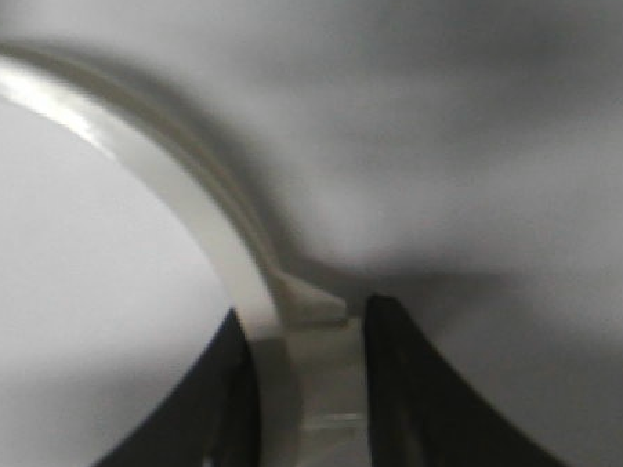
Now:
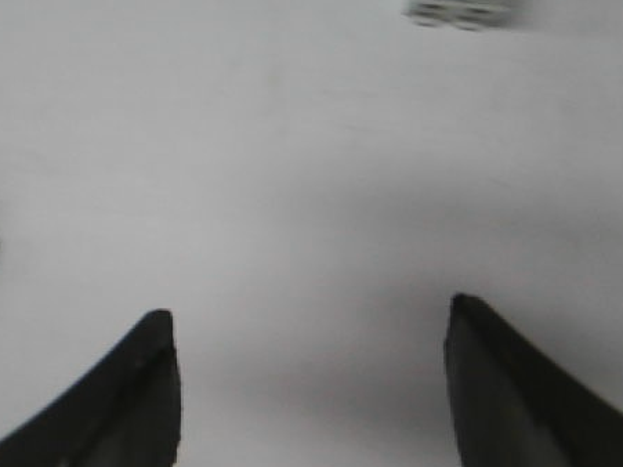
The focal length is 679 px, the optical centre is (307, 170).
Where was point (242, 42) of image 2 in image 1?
out of view
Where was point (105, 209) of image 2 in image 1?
[618, 178]
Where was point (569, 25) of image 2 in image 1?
out of view
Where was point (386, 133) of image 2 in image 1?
out of view
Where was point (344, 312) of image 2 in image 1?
out of view
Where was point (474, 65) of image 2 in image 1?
out of view
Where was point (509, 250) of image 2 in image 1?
out of view
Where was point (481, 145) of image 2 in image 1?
out of view
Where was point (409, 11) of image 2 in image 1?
out of view
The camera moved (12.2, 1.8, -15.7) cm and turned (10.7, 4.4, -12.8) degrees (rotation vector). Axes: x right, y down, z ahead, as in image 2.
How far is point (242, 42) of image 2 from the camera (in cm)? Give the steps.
In image 1: out of view, so can't triangulate
Estimated depth ≈ 28.0 cm
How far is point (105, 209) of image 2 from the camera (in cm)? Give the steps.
In image 1: (618, 178)
Lens distortion: small
Without the rotation = (618, 178) rotated by (-10.7, -4.4, 12.8) degrees = (542, 367)
Shift in x = 542 - 105 = 437 px
Pixels from centre = 542 - 307 = 235 px
Depth = (focal length * move right - pixels from centre * move ahead) / shift = (679 * 12.2 - 235 * (-15.7)) / 437 = (8283.8 - (-3689.5)) / 437 = 11973.3 / 437 = 27.4 cm
